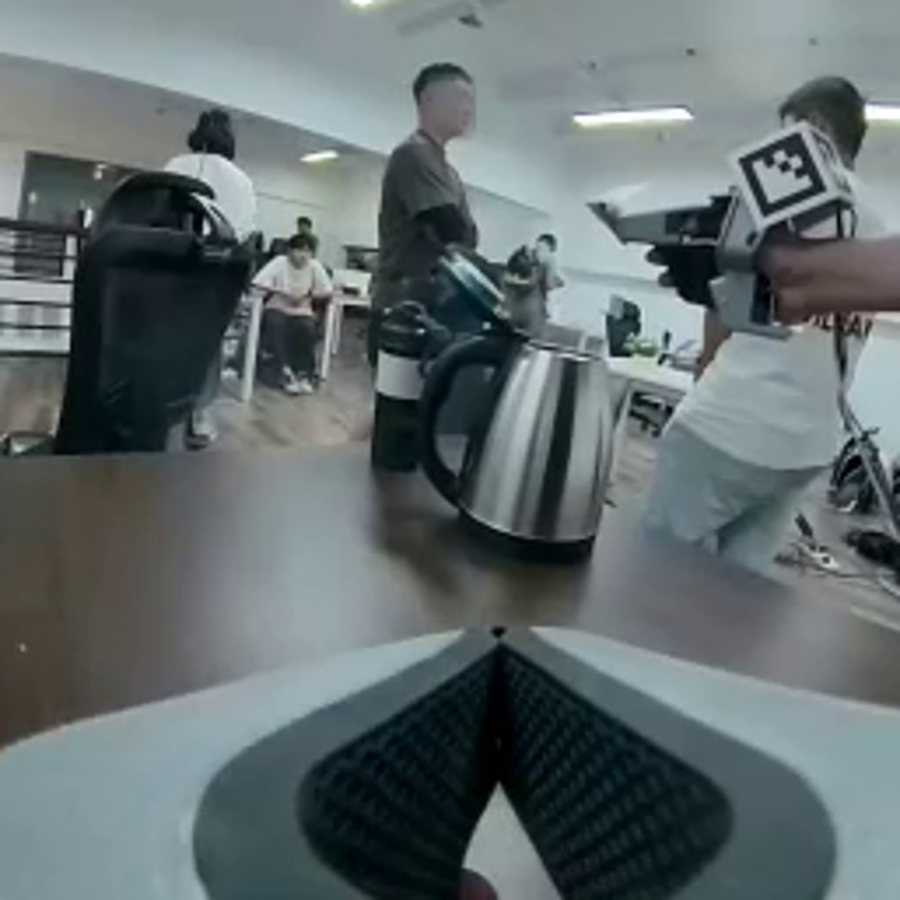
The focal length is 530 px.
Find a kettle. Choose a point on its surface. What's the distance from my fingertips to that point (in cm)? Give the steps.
Where the fingertips would meet: at (541, 617), depth ≈ 11.0 cm
Kettle: at (527, 492), depth ≈ 50.5 cm
Forward = object depth − fingertip depth = 50.5 − 11.0 = 39.5 cm
Right of the fingertips ≈ 1.3 cm
Down from the fingertips ≈ 6.1 cm
Straight-line distance = √(forward² + right² + down²) = √(39.5² + 1.3² + 6.1²) = 40.0 cm
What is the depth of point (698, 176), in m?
5.113
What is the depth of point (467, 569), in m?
0.463
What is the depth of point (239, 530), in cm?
44.3
